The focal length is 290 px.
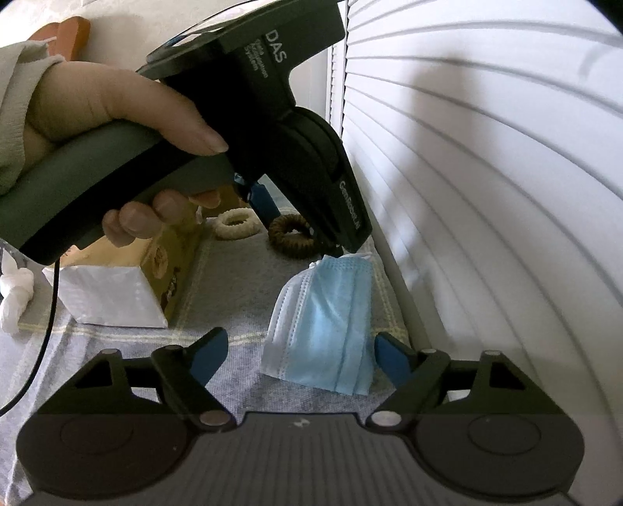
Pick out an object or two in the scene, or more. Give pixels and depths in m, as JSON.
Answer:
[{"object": "blue face mask", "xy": [327, 311], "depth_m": 0.142}, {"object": "white-sided carton", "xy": [117, 296], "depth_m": 0.163}, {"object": "cream scrunchie", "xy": [236, 223], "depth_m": 0.281}, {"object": "white slatted shutter", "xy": [487, 195], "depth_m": 0.121}]

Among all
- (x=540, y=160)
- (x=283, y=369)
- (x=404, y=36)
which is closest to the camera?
(x=540, y=160)

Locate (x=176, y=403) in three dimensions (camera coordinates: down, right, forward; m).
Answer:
(0.035, -0.032, 0.063)

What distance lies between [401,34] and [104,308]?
1.064 ft

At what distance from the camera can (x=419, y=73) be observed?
16.9cm

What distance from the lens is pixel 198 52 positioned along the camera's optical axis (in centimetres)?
8.2

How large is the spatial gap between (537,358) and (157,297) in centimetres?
20.7

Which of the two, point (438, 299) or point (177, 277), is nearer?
point (438, 299)

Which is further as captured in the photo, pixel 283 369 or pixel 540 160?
pixel 283 369

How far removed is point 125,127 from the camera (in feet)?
0.321

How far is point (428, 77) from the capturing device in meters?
0.157

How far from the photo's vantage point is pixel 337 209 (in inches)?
5.85

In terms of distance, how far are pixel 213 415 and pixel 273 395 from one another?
10.2 centimetres

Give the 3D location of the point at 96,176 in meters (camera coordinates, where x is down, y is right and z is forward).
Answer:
(-0.038, -0.085, 0.093)

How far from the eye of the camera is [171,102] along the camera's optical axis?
98mm

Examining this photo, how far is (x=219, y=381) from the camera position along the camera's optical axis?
157 mm

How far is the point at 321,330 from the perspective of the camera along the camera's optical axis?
13.6cm

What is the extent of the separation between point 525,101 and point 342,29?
0.322 ft
